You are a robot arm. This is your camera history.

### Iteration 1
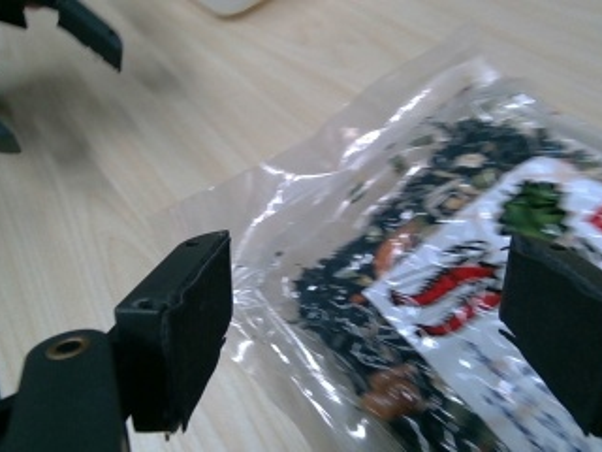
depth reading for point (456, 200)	16.7 cm.
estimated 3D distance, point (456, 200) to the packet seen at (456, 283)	3.9 cm.

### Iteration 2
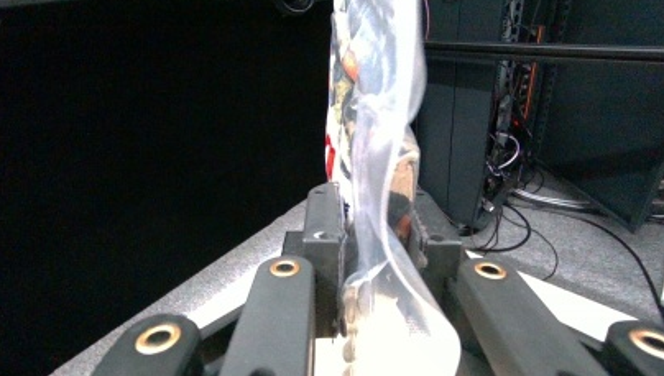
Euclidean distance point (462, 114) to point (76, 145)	109.6 cm.

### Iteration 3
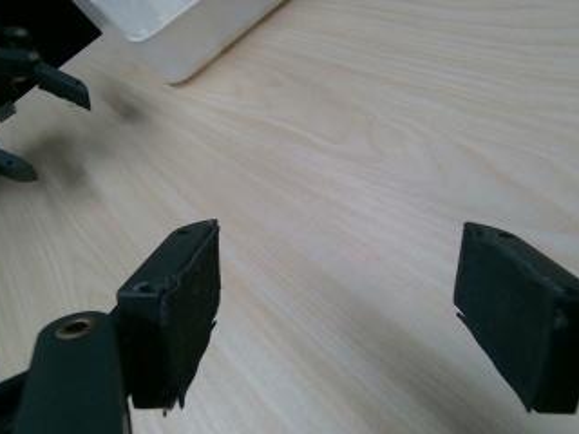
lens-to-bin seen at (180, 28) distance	31.4 cm.
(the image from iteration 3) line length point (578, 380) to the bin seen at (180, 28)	33.5 cm.
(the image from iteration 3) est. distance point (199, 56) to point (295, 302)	24.9 cm.
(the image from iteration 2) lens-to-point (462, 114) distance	120.7 cm.
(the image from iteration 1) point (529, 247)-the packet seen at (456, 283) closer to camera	Point (529, 247).
